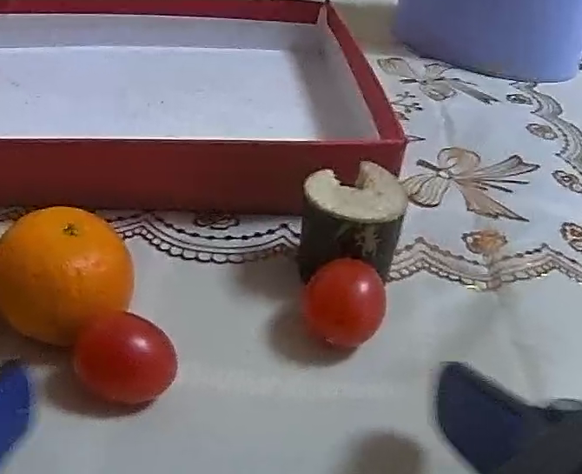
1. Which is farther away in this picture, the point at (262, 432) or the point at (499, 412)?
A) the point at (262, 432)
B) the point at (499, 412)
A
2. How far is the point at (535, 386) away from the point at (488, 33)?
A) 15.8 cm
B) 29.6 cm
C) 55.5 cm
B
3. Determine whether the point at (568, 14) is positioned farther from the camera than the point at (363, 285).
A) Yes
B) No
A
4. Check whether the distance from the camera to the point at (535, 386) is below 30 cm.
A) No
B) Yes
B
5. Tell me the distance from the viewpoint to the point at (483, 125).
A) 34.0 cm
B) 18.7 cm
A
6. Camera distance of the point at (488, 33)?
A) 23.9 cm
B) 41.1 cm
B
